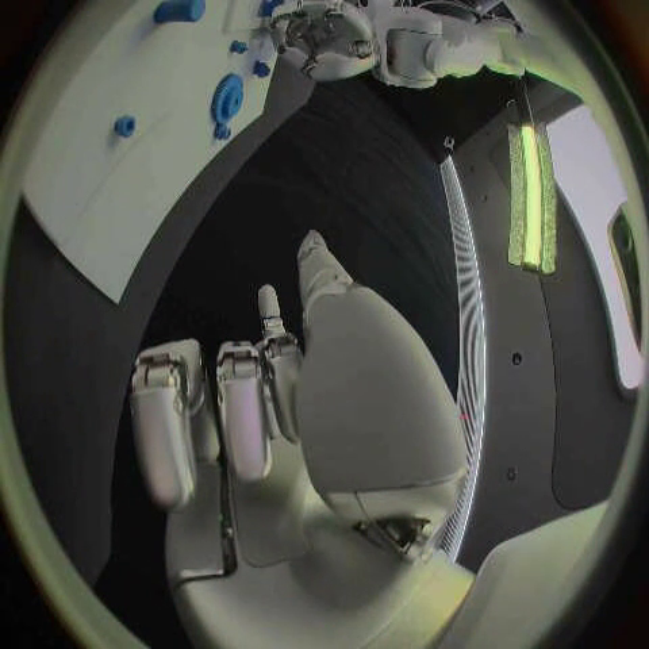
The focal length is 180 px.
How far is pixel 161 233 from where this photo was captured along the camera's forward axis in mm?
194

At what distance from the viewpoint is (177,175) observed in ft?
0.547

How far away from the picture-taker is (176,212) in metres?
0.209

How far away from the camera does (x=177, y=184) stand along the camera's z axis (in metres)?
0.177

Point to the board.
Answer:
(123,177)

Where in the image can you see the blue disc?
[225, 99]

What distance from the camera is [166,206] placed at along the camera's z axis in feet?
0.578
